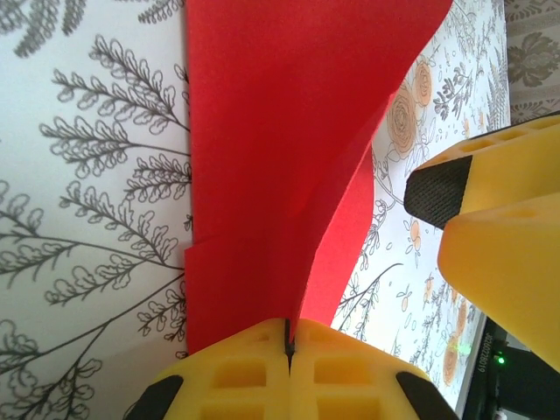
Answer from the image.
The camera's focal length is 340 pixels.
Which of these two is further from the camera: pixel (184, 292), pixel (534, 270)?
=> Pixel (184, 292).
So how far away from us is the sheet at (262, 131) in this picture (inches)?
=> 3.7 inches.
If you measured straight from the sheet at (262, 131) to pixel (513, 346) with a ruler, what would you get (inches)?
=> 15.4 inches.
